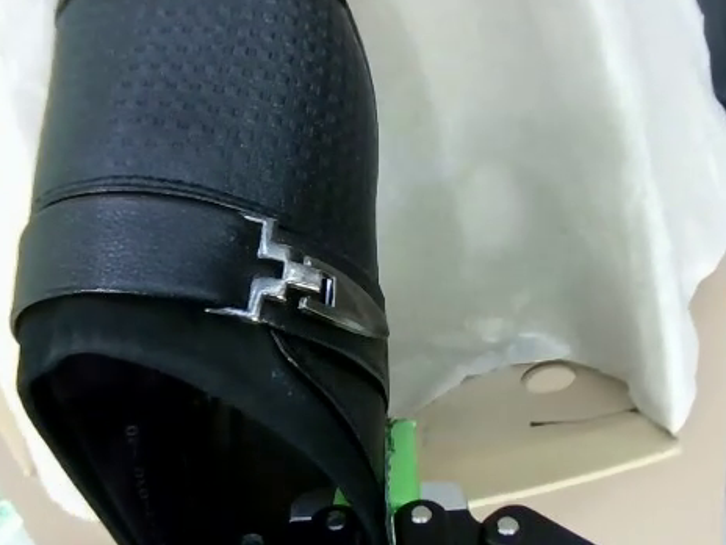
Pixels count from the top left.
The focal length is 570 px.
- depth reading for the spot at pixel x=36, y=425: 97 millimeters
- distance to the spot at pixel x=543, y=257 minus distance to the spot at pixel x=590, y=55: 136 millimeters
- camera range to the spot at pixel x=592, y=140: 175 millimeters
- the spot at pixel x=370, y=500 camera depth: 105 millimeters
